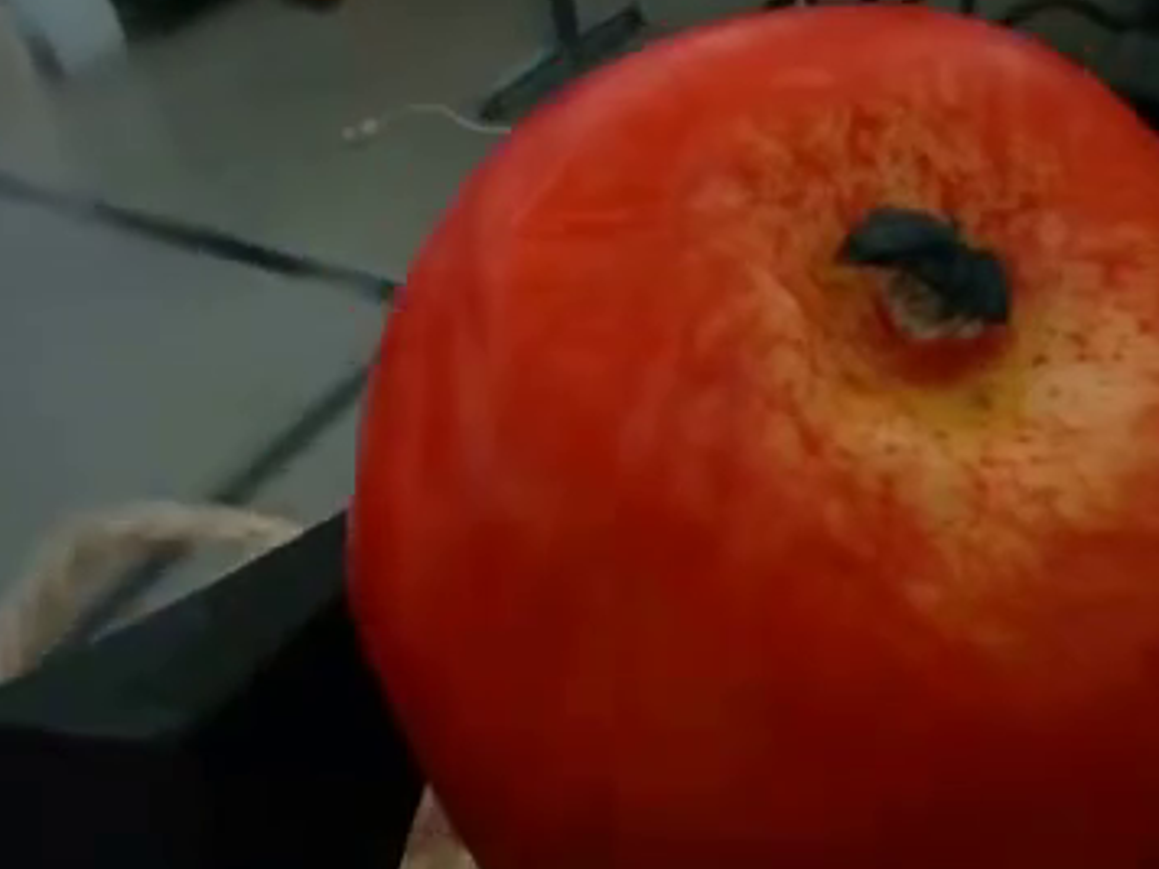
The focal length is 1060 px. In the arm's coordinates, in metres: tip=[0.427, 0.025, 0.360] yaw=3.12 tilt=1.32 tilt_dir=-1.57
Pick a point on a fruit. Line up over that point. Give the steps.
Fruit: at (844, 587)
Spot straight below the gripper: (825, 519)
Gap right in the picture ~ 0.001 m
Gap up in the picture ~ -0.038 m
Picture right, in the arm's axes = (cos(yaw), sin(yaw)) = (cos(3.12), sin(3.12)) = (-1.000, 0.022)
Picture up, in the arm's axes = (-sin(yaw), cos(yaw)) = (-0.022, -1.000)
Move = gap right * picture right + gap up * picture up = 0.001 * (-1.000, 0.022) + (-0.038) * (-0.022, -1.000) = (0.000, 0.038) m
Goal = tip + move = (0.427, 0.025) + (0.000, 0.038) = (0.427, 0.063) m
Distance to move = sqrt(0.000**2 + 0.038**2) = 0.038 m
Lined up to begin with (within 0.02 m)? 0.038 >= 0.02, so no
